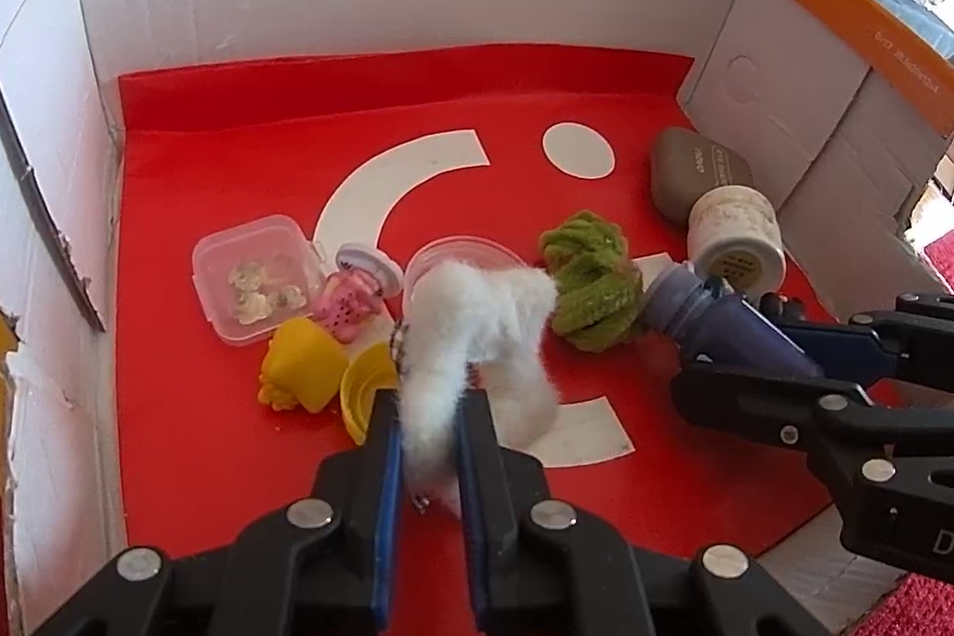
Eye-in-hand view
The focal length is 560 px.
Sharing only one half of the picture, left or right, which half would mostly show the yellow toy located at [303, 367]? left
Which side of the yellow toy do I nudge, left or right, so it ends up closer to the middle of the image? left
